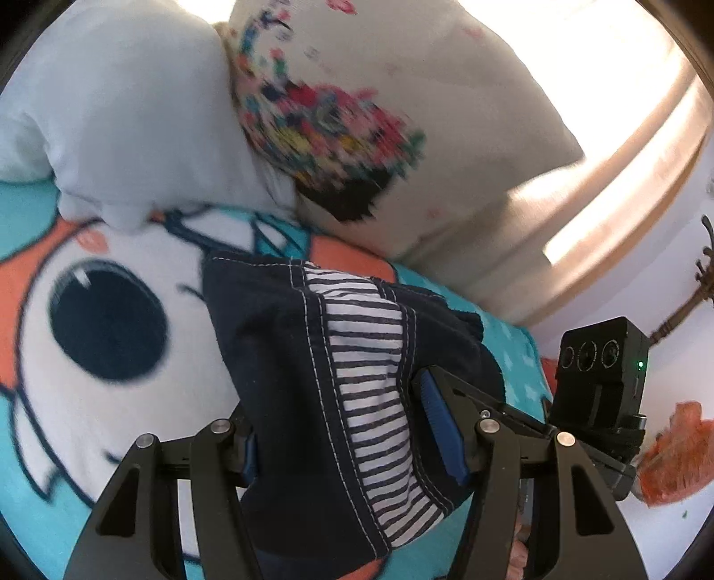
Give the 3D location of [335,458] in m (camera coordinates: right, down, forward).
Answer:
(-0.007, 0.057, 0.087)

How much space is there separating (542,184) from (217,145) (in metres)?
0.433

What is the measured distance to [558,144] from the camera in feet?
0.581

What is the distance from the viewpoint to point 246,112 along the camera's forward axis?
0.612ft

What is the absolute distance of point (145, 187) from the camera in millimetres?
163

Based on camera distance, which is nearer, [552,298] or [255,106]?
[255,106]

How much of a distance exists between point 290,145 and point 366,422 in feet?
0.714

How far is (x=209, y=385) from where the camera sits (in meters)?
0.158

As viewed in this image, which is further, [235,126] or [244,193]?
[244,193]

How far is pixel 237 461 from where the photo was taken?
6.5 cm

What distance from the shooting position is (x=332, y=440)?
88mm

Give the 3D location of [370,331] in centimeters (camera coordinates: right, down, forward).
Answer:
(0.6, 1.2, 10.3)

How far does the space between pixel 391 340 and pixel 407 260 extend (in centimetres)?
34.6

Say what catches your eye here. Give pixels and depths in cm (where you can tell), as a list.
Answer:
- floral pillow [379, 102]: 16.3 cm
- white pillow [130, 111]

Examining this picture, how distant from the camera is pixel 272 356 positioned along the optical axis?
90mm

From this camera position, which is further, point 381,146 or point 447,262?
point 447,262

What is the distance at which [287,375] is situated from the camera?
8.9cm

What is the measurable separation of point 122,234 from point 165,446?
0.197 m
